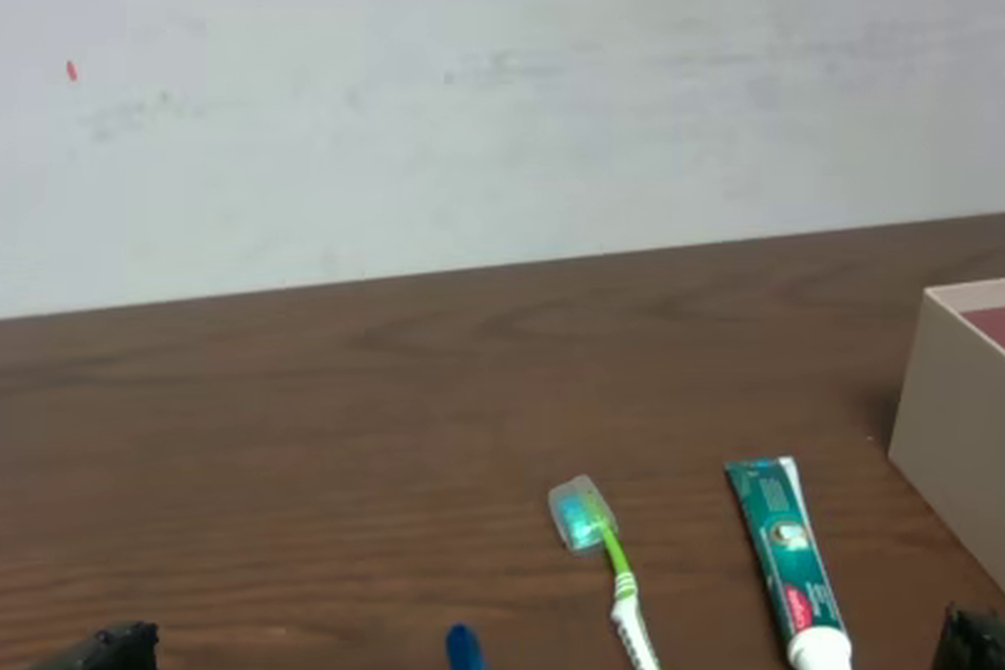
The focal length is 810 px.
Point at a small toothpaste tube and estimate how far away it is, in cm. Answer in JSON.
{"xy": [763, 480], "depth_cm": 36.7}
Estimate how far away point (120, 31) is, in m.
0.520
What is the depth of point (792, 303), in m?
0.550
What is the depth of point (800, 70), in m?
0.589
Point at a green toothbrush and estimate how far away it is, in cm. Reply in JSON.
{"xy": [581, 512], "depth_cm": 36.3}
